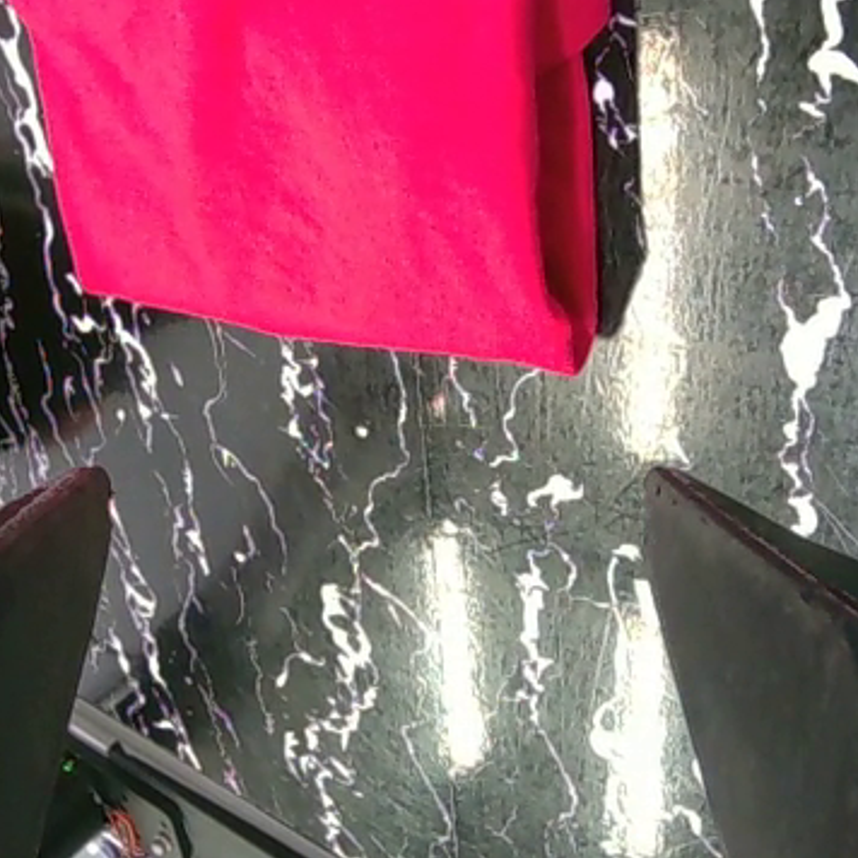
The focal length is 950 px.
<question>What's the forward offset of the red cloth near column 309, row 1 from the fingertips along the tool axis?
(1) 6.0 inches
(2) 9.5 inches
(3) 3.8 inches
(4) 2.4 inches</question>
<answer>1</answer>
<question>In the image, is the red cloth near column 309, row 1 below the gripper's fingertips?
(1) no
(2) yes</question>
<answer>1</answer>
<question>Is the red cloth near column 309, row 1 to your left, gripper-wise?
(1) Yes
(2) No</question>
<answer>1</answer>
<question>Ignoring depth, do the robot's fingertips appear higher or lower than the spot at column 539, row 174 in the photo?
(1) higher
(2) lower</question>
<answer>2</answer>
